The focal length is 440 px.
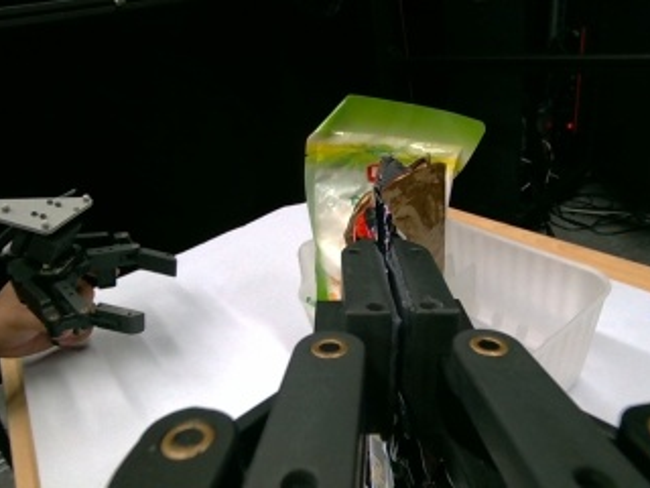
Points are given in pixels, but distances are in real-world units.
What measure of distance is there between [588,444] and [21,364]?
22.68 inches

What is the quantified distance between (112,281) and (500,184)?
1555 millimetres

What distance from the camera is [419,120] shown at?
1.282 feet

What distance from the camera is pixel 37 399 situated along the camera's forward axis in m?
0.429

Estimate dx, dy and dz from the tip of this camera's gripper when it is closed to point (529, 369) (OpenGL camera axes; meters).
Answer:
(0.016, -0.012, 0.049)

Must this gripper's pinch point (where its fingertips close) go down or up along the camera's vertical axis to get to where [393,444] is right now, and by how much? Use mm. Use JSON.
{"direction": "down", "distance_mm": 32}

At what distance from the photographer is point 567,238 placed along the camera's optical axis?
5.512ft

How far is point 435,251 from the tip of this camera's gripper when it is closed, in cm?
23.7

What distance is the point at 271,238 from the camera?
0.646 m

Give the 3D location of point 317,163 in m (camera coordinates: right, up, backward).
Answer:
(-0.006, 0.070, -0.387)

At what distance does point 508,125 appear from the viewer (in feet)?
5.184

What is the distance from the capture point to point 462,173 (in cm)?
178.8

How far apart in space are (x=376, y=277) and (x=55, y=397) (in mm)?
449

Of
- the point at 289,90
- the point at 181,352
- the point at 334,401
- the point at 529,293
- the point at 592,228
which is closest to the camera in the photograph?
the point at 334,401

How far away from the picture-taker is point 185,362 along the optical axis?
0.438 m

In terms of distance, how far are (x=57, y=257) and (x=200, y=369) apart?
16.3cm

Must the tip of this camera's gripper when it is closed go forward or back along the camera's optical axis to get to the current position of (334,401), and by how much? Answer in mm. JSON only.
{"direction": "back", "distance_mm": 54}

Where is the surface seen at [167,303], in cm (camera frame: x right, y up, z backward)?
(-18.8, -7.2, -53.9)

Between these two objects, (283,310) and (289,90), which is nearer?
(283,310)

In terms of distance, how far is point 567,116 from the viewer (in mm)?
1834

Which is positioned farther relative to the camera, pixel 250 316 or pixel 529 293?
pixel 250 316

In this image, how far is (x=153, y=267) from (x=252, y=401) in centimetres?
18.2

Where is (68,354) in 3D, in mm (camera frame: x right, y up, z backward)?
(-274, -118, -482)

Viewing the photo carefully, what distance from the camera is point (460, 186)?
1822mm

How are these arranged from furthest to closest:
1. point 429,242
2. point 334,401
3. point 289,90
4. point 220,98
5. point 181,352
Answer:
point 289,90 → point 220,98 → point 181,352 → point 429,242 → point 334,401

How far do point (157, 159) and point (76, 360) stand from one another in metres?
0.947
